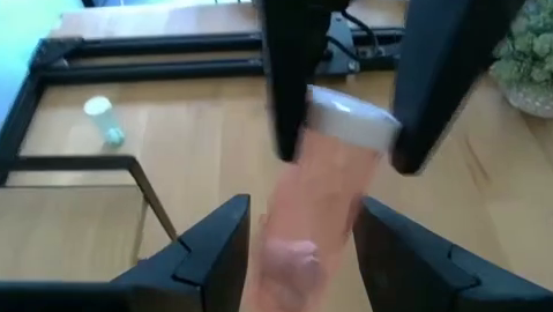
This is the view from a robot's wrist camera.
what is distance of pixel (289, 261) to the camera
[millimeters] 112 millimeters
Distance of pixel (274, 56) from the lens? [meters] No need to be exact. 0.09 meters
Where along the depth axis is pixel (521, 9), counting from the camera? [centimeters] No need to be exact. 9 centimeters
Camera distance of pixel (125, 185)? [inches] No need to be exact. 10 inches
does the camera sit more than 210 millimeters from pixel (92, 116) Yes
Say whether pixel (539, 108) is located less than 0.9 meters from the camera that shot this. Yes
